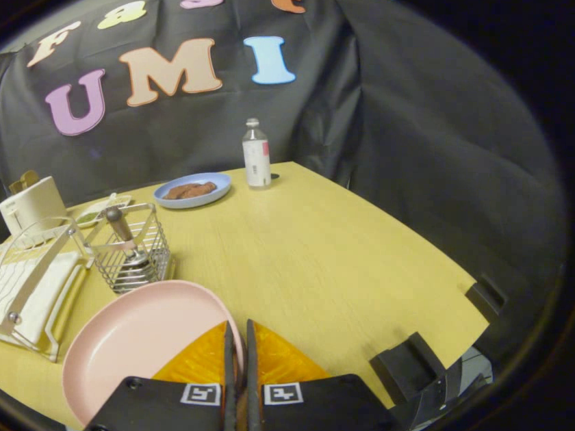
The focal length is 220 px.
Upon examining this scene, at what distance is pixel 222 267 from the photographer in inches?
12.58

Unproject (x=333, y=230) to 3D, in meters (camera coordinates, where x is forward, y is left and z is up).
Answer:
(0.410, -0.086, -0.031)

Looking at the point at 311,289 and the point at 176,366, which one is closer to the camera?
the point at 176,366

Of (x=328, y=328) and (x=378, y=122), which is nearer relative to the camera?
(x=328, y=328)

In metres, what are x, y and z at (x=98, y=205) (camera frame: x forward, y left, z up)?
(0.510, 0.569, 0.053)

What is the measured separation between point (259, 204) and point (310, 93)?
2.041ft

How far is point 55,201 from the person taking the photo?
398 mm

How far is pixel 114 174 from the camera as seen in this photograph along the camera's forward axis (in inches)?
26.13

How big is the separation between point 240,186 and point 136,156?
467 millimetres

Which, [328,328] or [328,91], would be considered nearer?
[328,328]

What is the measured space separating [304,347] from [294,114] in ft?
2.772

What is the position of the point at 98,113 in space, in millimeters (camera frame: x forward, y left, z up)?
(521, 652, 475)

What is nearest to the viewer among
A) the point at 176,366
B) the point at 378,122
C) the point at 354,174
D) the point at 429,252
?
the point at 176,366

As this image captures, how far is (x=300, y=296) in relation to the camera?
0.271 m

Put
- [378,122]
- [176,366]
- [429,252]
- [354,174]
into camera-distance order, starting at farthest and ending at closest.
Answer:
[354,174] > [378,122] > [429,252] > [176,366]

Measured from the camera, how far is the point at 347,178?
102.5 cm

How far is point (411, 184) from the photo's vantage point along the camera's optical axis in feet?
2.477

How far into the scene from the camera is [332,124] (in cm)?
87.8

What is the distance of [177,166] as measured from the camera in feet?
2.484

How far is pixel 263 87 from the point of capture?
28.41 inches

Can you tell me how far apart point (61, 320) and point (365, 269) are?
0.463m

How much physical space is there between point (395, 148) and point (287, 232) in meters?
0.662

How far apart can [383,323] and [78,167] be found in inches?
41.67
